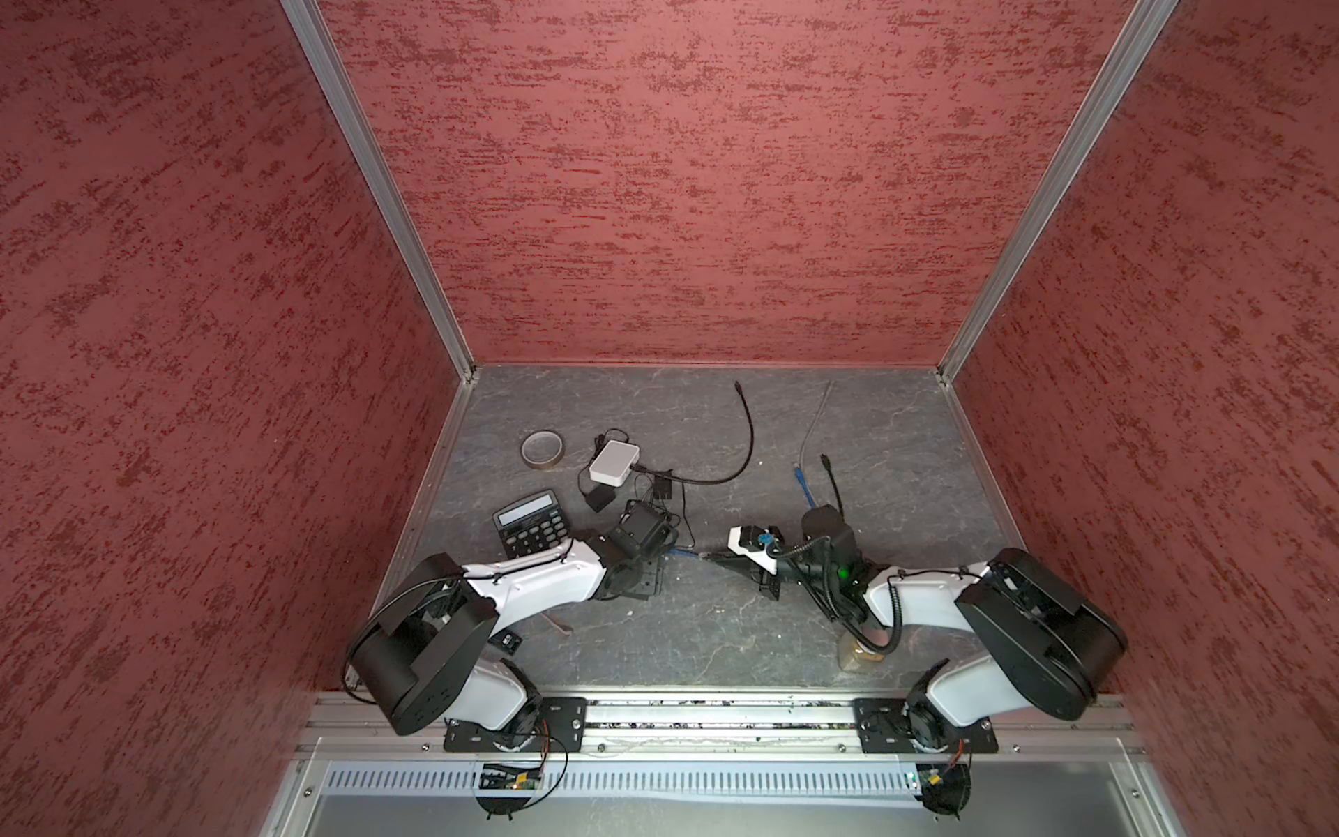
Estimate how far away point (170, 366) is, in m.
0.550
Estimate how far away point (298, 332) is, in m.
0.733
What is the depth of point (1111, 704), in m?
0.790
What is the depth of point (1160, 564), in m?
0.717
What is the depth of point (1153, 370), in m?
0.735
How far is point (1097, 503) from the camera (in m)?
0.827
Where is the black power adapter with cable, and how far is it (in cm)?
(599, 499), 99.0 cm
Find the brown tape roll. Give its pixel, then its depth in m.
(541, 448), 1.084 m
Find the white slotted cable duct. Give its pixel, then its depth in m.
(565, 782), 0.712 m
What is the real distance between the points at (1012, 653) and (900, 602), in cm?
13.5
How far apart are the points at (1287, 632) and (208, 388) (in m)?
1.269
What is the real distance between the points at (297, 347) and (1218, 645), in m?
1.297
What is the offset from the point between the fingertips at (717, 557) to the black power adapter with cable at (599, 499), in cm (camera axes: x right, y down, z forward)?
-22.1, -7.1, 15.5
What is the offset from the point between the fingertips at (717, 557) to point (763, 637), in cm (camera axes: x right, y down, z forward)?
7.7, 13.4, 0.5
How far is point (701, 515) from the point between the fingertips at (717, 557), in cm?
15.4
